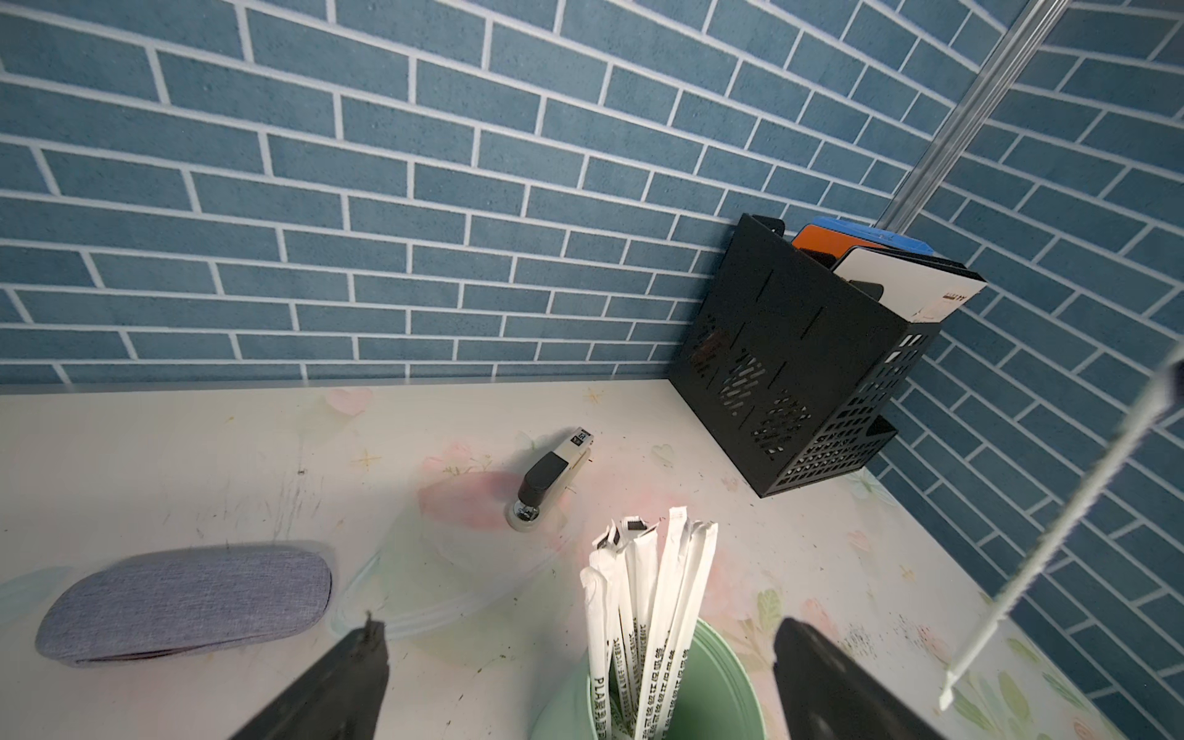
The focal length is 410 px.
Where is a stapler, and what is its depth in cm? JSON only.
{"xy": [550, 478], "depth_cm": 42.9}
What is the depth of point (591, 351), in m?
0.657
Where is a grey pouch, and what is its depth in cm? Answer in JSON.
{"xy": [185, 596], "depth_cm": 30.1}
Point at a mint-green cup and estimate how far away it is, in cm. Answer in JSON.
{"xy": [717, 698], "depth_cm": 23.9}
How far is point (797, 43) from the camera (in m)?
0.464
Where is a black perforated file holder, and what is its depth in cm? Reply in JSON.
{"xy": [801, 359], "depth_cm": 49.9}
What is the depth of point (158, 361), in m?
0.450
